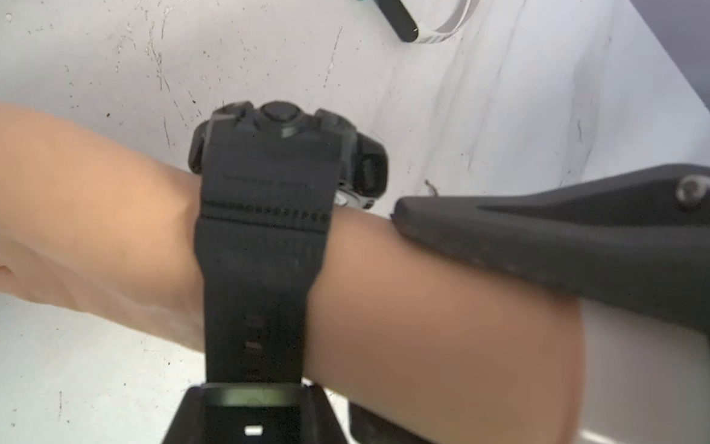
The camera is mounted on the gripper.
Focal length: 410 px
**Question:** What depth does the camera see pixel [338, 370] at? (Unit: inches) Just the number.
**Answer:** 3.5

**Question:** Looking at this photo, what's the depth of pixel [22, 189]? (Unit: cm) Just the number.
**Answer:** 7.7

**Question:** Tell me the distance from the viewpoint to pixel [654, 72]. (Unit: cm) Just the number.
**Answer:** 49.7

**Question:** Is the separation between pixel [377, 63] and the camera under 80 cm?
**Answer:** Yes.

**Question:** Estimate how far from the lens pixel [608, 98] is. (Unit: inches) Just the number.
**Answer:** 17.9

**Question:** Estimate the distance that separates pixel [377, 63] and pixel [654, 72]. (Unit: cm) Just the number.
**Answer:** 33.1

